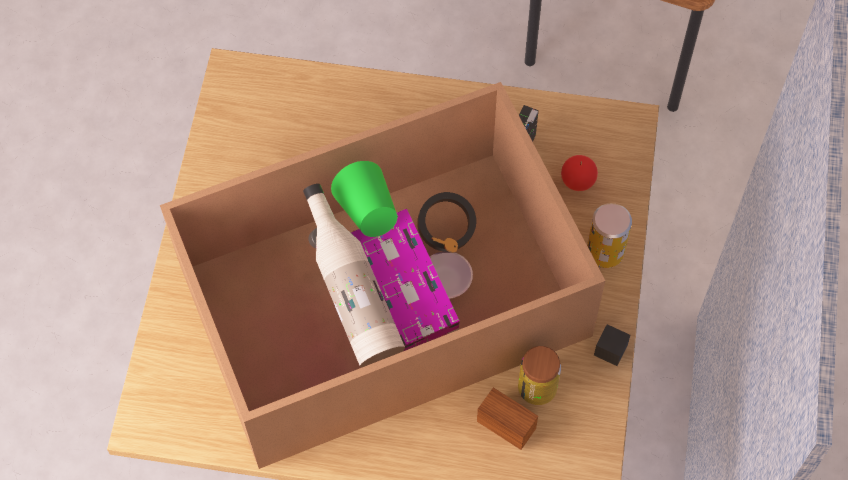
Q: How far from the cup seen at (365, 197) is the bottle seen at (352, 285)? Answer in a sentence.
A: The segment joining the bottle seen at (352, 285) and the cup seen at (365, 197) has a length of 0.16 metres.
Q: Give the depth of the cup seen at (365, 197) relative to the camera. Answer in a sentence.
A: The range from the camera to the cup seen at (365, 197) is 2.46 metres.
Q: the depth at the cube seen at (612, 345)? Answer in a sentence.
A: The z-distance from the camera to the cube seen at (612, 345) is 2.54 metres.
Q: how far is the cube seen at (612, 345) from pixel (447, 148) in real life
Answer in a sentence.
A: distance from pixel (447, 148) to the cube seen at (612, 345) is roughly 0.45 metres
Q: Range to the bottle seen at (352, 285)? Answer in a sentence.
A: The distance from the camera to the bottle seen at (352, 285) is 2.39 metres.
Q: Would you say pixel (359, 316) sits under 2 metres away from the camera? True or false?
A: False.
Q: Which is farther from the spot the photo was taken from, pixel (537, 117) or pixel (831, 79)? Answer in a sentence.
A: Given pixel (537, 117) and pixel (831, 79), the farther one from the lens is pixel (537, 117).
